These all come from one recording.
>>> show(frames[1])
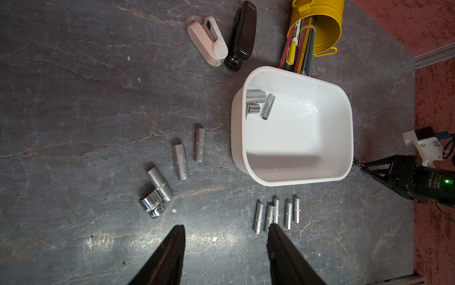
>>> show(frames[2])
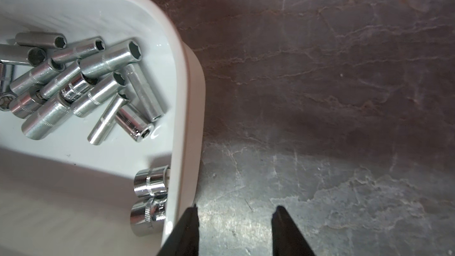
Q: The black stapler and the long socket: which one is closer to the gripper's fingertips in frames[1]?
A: The long socket
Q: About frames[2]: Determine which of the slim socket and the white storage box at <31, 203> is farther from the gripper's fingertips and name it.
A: The slim socket
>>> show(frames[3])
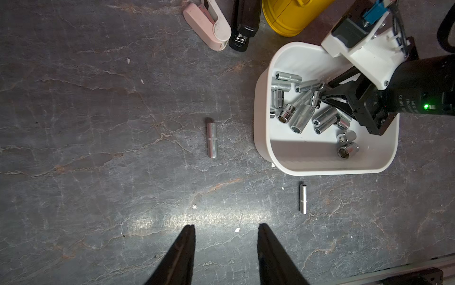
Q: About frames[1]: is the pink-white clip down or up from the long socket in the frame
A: Up
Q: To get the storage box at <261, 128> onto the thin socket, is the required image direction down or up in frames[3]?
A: Down
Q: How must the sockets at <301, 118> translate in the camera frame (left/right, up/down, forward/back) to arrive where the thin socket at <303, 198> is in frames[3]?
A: 1.0 cm to the right, 13.1 cm down, 1.4 cm forward
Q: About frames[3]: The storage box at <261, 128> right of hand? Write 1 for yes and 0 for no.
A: 1
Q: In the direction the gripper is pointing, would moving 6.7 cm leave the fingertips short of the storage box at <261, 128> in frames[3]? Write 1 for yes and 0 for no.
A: 1
